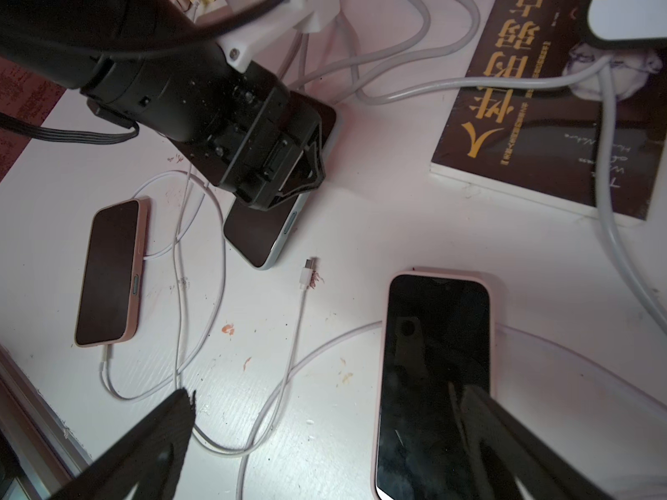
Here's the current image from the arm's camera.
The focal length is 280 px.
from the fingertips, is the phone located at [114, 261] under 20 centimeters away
No.

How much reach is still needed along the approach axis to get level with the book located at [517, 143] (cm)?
Something like 17.5 centimeters.

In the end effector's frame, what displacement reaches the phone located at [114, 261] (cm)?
Using the gripper's own axes, the move from the fingertips to the phone located at [114, 261] is 23.0 centimeters to the left, 6.6 centimeters down and 20.4 centimeters forward.

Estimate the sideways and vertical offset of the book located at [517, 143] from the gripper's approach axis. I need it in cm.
Aligning the claw with the book located at [517, 143] in the tool frame takes 15.6 centimeters to the right and 5.5 centimeters up.

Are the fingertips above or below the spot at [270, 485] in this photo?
In the photo, the fingertips are above the spot at [270, 485].

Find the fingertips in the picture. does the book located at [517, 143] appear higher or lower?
The book located at [517, 143] is higher in the picture.

